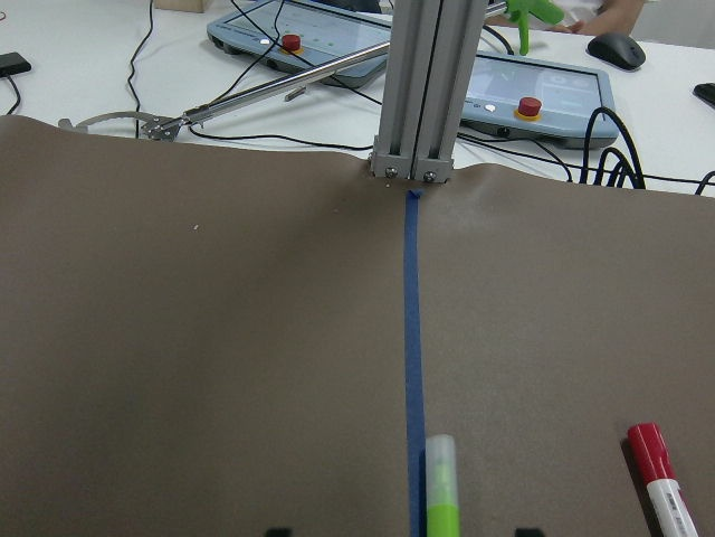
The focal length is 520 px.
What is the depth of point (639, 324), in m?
0.351
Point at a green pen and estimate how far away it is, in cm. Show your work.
Location: (440, 459)
Edges: (426, 485), (456, 485)
Apparent size = 456 - 426 = 30 px
Real size ≈ 1.5 cm
Distance = focal length * real size / apparent size = 520 * 1.5 / 30 = 26.0 cm
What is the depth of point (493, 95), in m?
0.746
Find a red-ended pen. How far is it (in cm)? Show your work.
Location: (644, 435)
Edges: (647, 487), (674, 477)
Apparent size = sqrt((674 - 647)^2 + (487 - 477)^2) = 29 px
Real size ≈ 1.5 cm
Distance = focal length * real size / apparent size = 520 * 1.5 / 29 = 26.9 cm
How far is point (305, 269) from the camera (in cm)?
36.4
